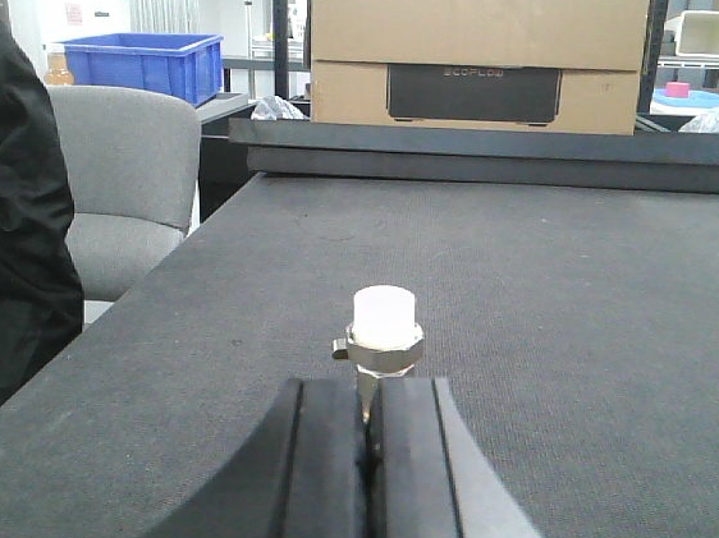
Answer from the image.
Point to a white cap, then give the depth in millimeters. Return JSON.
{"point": [383, 332], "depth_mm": 353}
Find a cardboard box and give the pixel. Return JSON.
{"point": [479, 49]}
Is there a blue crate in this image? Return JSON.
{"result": true}
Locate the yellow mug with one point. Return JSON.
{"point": null}
